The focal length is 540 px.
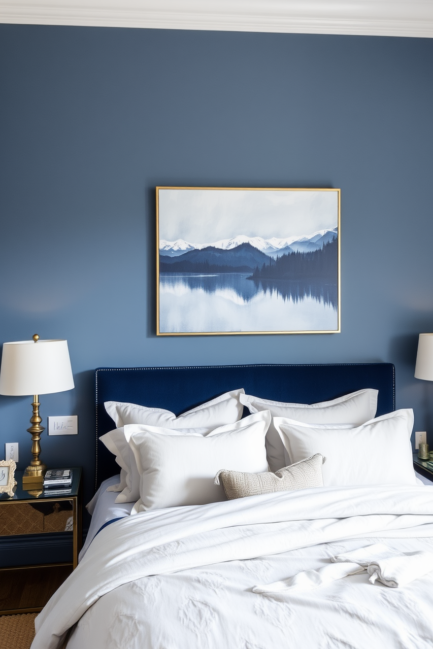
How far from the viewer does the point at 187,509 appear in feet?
7.14

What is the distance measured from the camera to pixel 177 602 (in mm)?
1603

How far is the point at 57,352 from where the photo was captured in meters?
2.76

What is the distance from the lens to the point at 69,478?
2.76 meters

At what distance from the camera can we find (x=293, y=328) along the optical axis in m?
3.17

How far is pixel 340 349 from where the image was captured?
324 centimetres

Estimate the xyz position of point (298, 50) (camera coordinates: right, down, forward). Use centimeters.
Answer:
(48, -161, 316)

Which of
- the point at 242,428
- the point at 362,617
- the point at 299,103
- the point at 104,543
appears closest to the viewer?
the point at 362,617

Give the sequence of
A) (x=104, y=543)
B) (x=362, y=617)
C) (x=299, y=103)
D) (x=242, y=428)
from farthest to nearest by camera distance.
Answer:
(x=299, y=103) → (x=242, y=428) → (x=104, y=543) → (x=362, y=617)

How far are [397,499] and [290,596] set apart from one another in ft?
2.58

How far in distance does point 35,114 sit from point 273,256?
1.56 m

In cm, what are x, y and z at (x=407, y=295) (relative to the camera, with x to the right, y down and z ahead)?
(117, -18, 328)

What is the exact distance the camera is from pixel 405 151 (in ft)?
10.7

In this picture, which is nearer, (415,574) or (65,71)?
(415,574)

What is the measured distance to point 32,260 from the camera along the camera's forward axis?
303cm

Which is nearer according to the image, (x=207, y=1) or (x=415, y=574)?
(x=415, y=574)

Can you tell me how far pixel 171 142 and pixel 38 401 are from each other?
163cm

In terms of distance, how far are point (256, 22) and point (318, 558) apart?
2840 mm

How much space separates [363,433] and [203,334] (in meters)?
1.05

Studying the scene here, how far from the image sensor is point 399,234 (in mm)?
3259

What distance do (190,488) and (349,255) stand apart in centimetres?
169

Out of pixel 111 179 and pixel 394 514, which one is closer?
pixel 394 514

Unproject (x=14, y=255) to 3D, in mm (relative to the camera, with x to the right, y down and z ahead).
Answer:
(-1125, -383, 3017)
